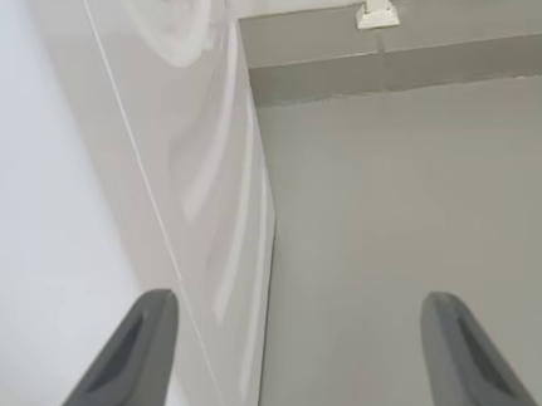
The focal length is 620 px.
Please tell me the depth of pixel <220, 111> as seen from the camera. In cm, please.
54.6 centimetres.
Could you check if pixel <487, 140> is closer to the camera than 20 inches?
No.
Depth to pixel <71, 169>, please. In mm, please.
266 millimetres.
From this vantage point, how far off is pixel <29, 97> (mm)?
248 millimetres.
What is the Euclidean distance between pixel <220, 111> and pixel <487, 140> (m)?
0.507 metres.
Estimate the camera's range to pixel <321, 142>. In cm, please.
98.9 centimetres.
